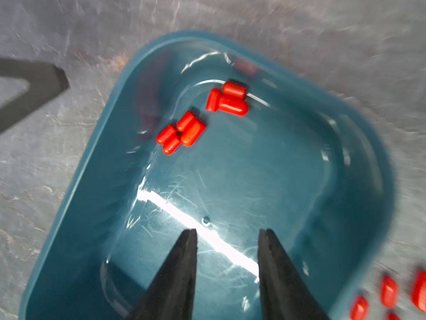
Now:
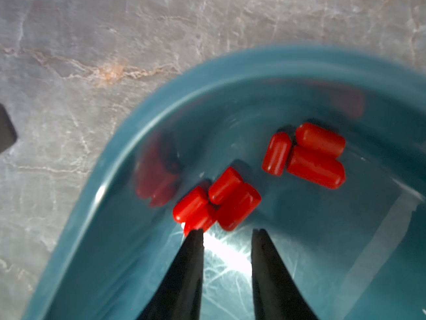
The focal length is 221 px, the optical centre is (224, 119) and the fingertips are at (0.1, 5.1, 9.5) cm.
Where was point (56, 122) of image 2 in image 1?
[88, 94]
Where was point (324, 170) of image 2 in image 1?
[236, 105]
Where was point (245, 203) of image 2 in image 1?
[197, 129]
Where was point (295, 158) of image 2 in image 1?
[221, 101]
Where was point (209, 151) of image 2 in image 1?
[176, 102]
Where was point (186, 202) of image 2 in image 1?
[164, 132]
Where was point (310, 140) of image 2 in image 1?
[228, 90]
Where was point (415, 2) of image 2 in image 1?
[283, 15]
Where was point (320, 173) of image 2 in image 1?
[234, 108]
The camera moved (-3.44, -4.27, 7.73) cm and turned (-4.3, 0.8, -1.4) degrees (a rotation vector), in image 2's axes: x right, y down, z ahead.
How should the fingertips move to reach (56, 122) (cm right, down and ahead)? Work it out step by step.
Same point in image 1: (88, 94)
Lens distortion: small
Without the rotation = (88, 94) rotated by (4.3, -0.8, 1.4) degrees = (83, 73)
Disparity in y = 73 - 122 = -49 px
Pixels from centre = 73 - 119 = -46 px
Depth = (focal length × move down - pixels from centre × move ahead) / disparity = (221 × (-4.27) - (-46) × 7.73) / (-49) = (-943.67 - (-355.58)) / (-49) = -588.09 / (-49) = 12.0 cm
Right of the camera = (x - centre x) × depth / focal length = (56 - 224) × 12.0 / 221 = -9.1 cm
Down from the camera = (y - centre y) × depth / focal length = (122 - 119) × 12.0 / 221 = 0.2 cm
From the fingertips = (right, down, depth) - fingertips = (-9.1, 0.2, 12.0) - (0.1, 5.1, 9.5) = (-9.2, -4.9, 2.5) cm
Is that point where the fingertips would close? no
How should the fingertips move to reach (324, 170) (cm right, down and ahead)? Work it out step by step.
Same point in image 1: (236, 105)
Lens distortion: small
Without the rotation = (236, 105) rotated by (4.3, -0.8, 1.4) degrees = (234, 89)
Disparity in x = 234 - 324 = -90 px
Pixels from centre = 234 - 224 = 10 px
Depth = (focal length × move right - pixels from centre × move ahead) / disparity = (221 × (-3.44) - 10 × 7.73) / (-90) = (-760.24 - 77.3) / (-90) = -837.54 / (-90) = 9.3 cm
Right of the camera = (x - centre x) × depth / focal length = (324 - 224) × 9.3 / 221 = 4.2 cm
Down from the camera = (y - centre y) × depth / focal length = (170 - 119) × 9.3 / 221 = 2.1 cm
From the fingertips = (right, down, depth) - fingertips = (4.2, 2.1, 9.3) - (0.1, 5.1, 9.5) = (4.1, -3.0, -0.2) cm
Is that point where the fingertips would close? no
